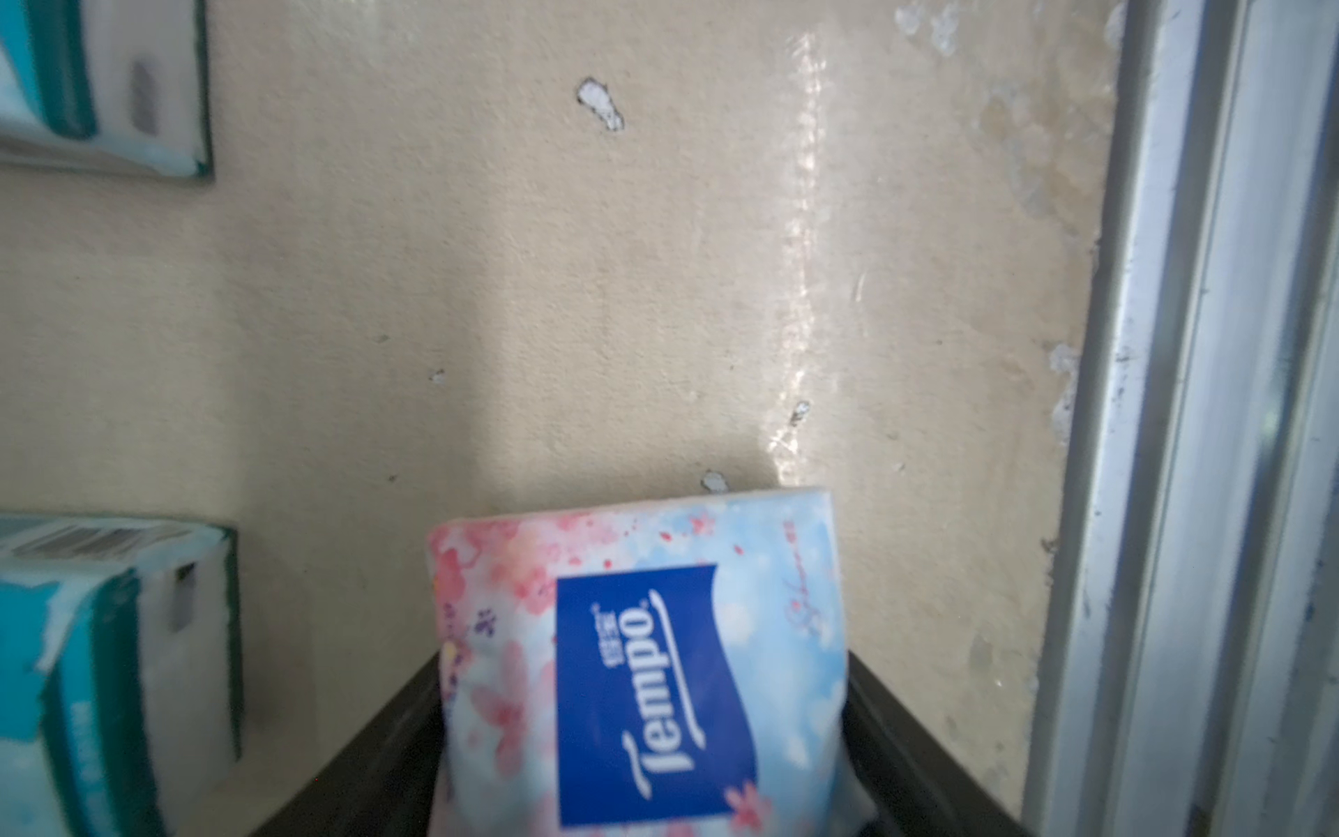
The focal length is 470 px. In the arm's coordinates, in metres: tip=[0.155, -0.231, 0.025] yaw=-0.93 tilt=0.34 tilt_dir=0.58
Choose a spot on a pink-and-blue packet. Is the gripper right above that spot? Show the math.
Pink-and-blue packet: at (629, 653)
Going straight down, the gripper lands at: (648, 670)
Error right in the image ≈ -0.003 m
Error up in the image ≈ 0.021 m
Image right, in the arm's axes = (cos(yaw), sin(yaw)) = (cos(-0.93), sin(-0.93)) = (0.598, -0.802)
Image up, in the arm's axes = (-sin(yaw), cos(yaw)) = (0.802, 0.598)
Move = error right × image right + error up × image up = -0.003 × (0.598, -0.802) + 0.021 × (0.802, 0.598) = (0.015, 0.015) m
Goal = tip + move = (0.155, -0.231) + (0.015, 0.015) = (0.170, -0.216) m
Distance to move = √(0.015² + 0.015²) = 0.021 m
Lined up (within 0.02 m)? 0.021 ≥ 0.02, so no
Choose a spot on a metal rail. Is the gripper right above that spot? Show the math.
Metal rail: at (1194, 434)
Going straight down, the gripper lands at: (648, 670)
Error right in the image ≈ 0.127 m
Error up in the image ≈ 0.042 m
Image right, in the arm's axes = (cos(yaw), sin(yaw)) = (cos(-0.93), sin(-0.93)) = (0.598, -0.802)
Image up, in the arm's axes = (-sin(yaw), cos(yaw)) = (0.802, 0.598)
Move = error right × image right + error up × image up = 0.127 × (0.598, -0.802) + 0.042 × (0.802, 0.598) = (0.110, -0.077) m
Goal = tip + move = (0.155, -0.231) + (0.110, -0.077) = (0.265, -0.308) m
Distance to move = √(0.110² + (-0.077)²) = 0.134 m
Lined up (within 0.02 m)? 0.134 ≥ 0.02, so no
